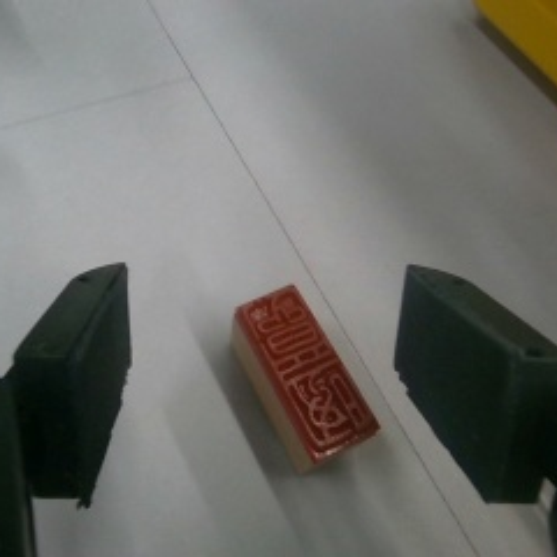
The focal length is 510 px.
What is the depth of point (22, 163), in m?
0.15
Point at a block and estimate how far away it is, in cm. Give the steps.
Position in the image: (321, 416)
Edge pixels: (257, 299), (339, 450)
Span in pixels = √((339 - 257)² + (450 - 299)²) = 172 px
Actual span ≈ 3.5 cm
Depth = focal length · actual span / span in pixels = 510 · 3.5 / 172 = 10.4 cm
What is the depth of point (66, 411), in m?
0.07
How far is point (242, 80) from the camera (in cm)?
17.7
